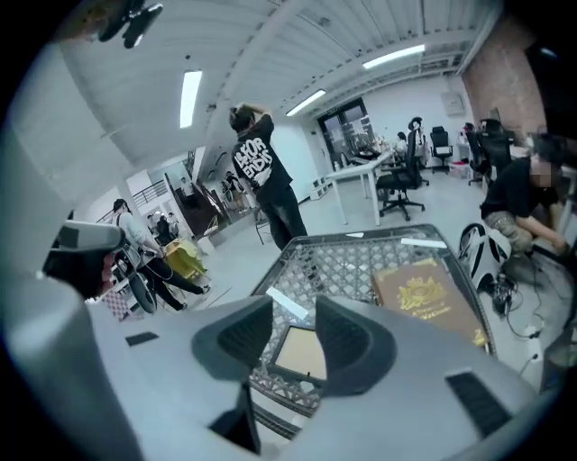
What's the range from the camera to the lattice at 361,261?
I'd estimate 0.40 metres.
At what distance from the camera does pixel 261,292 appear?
About 0.43 metres.
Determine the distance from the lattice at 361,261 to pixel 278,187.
My estimate is 0.89 metres.
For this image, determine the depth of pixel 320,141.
It's roughly 4.56 metres from the lens.
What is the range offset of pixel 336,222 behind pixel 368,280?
Close to 1.78 metres.
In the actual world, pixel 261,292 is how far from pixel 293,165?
Straight line: 3.84 metres.
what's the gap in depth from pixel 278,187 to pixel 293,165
Estimated 2.60 metres.
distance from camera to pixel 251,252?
Approximately 2.23 metres.
